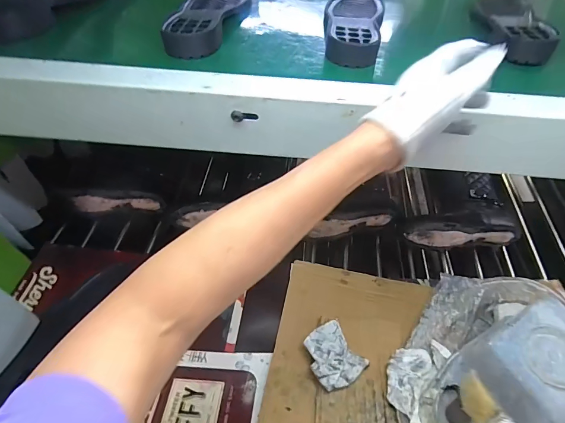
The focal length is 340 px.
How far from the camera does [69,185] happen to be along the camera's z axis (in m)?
0.733

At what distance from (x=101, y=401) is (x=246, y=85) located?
292 millimetres

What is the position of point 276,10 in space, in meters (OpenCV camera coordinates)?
(-0.008, -0.302, 0.501)

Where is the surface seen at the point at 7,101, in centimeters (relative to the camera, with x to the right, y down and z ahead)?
(-41.4, -16.7, 53.0)

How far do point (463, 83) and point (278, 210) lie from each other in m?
0.174

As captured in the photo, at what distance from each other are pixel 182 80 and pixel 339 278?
1.271 feet

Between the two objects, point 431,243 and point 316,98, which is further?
point 431,243

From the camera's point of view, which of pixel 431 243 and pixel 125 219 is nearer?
pixel 431 243

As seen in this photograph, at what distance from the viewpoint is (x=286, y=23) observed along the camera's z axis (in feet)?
1.578

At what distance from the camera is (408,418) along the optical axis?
423 mm

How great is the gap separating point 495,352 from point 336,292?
0.797 feet

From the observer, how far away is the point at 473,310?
51.3cm

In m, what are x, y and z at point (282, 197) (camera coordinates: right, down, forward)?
(0.001, -0.011, 0.253)

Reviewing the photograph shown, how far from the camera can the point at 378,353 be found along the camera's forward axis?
1.598ft

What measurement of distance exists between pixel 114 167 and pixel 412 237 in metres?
0.652

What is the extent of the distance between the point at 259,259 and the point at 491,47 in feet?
0.843

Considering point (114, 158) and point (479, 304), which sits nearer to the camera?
point (479, 304)

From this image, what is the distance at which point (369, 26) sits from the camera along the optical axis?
0.427 metres

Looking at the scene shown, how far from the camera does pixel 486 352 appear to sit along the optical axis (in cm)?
37.7

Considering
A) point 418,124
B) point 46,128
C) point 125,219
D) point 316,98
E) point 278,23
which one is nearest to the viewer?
point 418,124

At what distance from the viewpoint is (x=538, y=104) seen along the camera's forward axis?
33.6 cm

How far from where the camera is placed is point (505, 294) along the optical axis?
0.526 metres

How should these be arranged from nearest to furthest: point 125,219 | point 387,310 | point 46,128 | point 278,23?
point 278,23, point 387,310, point 46,128, point 125,219
